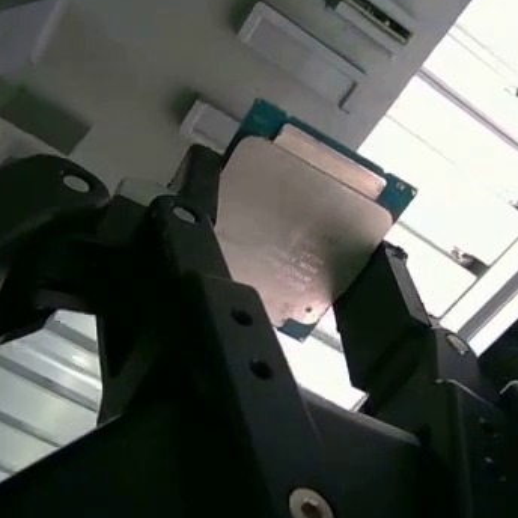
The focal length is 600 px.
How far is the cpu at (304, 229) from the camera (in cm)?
14.8
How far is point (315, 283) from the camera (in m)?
0.15
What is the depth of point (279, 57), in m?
0.24
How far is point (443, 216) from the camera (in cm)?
29.7
